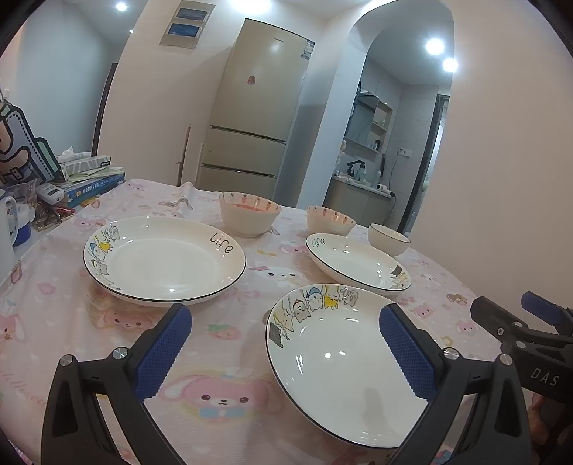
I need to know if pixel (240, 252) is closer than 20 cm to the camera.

nope

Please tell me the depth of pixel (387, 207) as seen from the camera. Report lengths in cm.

Around 218.6 cm.

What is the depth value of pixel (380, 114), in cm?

I'd estimate 217.1 cm.

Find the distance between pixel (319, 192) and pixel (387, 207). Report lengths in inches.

Roughly 34.4 in in a straight line.

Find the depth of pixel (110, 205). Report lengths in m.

Around 0.358 m.

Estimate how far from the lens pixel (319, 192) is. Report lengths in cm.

Roughly 179.9 cm from the viewpoint.

